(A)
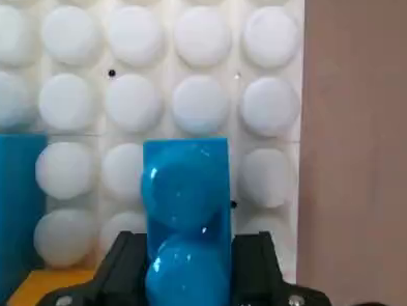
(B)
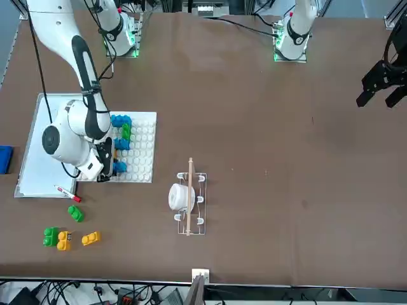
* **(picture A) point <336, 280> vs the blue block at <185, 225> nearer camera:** The blue block at <185, 225>.
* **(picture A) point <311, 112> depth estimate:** 211 mm.
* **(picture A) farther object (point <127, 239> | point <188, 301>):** Point <127, 239>.
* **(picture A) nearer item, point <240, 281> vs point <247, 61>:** Point <240, 281>.
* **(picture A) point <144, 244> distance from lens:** 134 mm.
